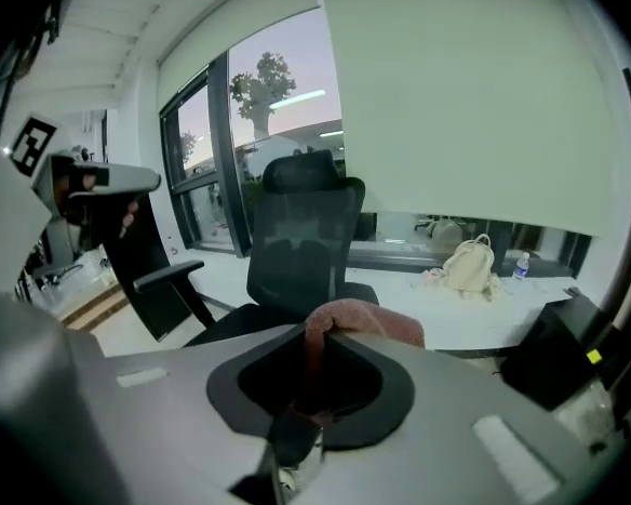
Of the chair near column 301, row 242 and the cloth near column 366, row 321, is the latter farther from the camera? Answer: No
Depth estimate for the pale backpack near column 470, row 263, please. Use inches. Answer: 22.6 in
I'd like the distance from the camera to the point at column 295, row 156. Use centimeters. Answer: 63.2 cm
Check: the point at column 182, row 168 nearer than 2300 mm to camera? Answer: Yes
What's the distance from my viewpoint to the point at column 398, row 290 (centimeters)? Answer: 74.2 cm
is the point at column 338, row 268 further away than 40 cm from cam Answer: Yes
